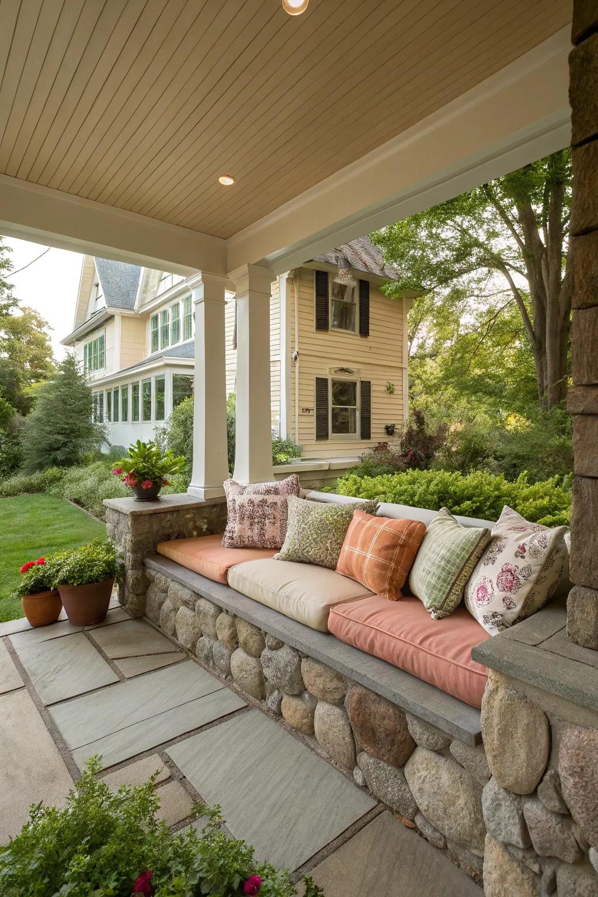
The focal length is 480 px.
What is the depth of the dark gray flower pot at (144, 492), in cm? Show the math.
Endpoints: (132, 493), (161, 488)
Actual size ≈ 22.8 cm
Size in the image = √((161 − 132)² + (493 − 488)²) = 29 px
Distance = focal length × actual size / size in the image = 480 × 22.8 / 29 = 377.4 cm
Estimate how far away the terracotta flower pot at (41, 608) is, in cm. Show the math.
Endpoints: (23, 612), (62, 604)
Actual size ≈ 27.0 cm
Size in the image = √((62 − 23)² + (612 − 604)²) = 40 px
Distance = focal length × actual size / size in the image = 480 × 27.0 / 40 = 324.0 cm
